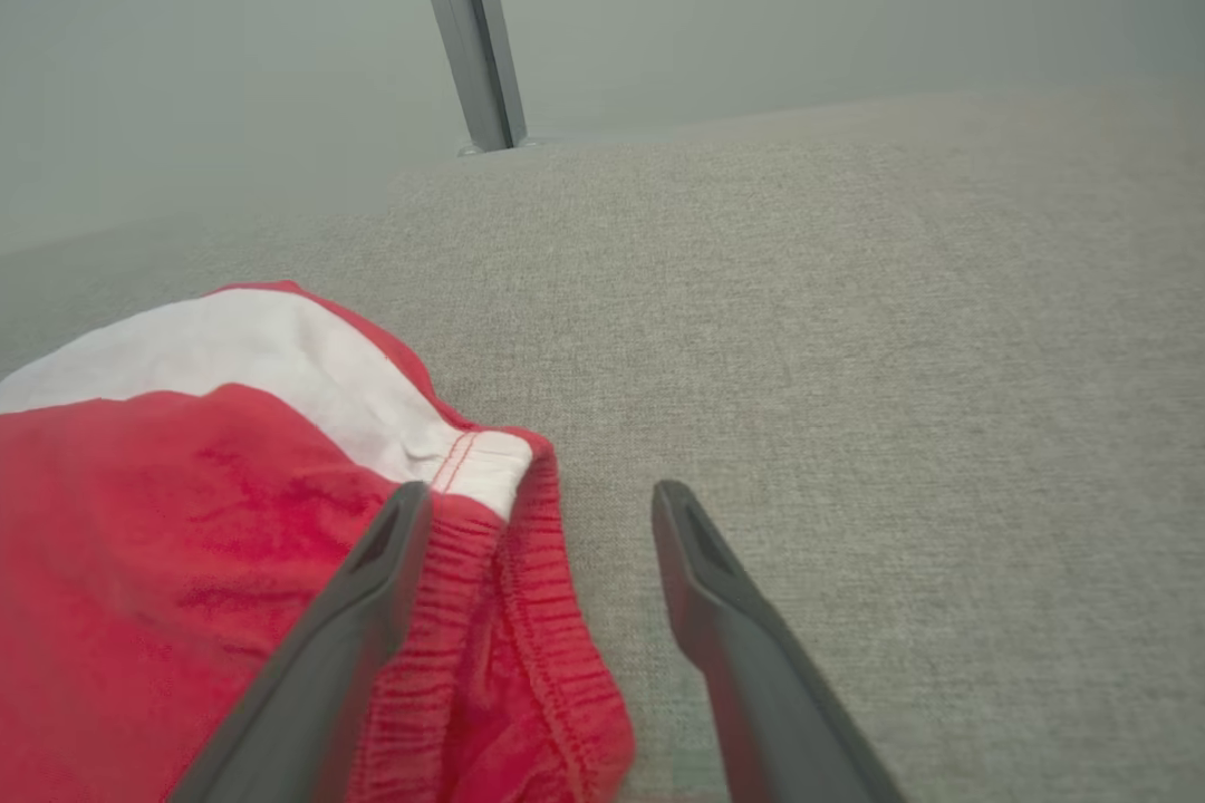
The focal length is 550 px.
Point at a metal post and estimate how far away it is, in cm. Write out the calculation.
Location: (484, 71)
Endpoints: (453, 79), (513, 63)
Span in the image = sqrt((513 - 453)^2 + (79 - 63)^2) = 62 px
Actual span ≈ 6.6 cm
Distance = focal length * actual span / span in the image = 550 * 6.6 / 62 = 58.5 cm
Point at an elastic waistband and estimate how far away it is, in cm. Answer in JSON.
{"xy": [497, 625], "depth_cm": 11.8}
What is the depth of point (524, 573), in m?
0.126
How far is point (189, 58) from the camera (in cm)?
58.4
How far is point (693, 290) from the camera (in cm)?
19.9
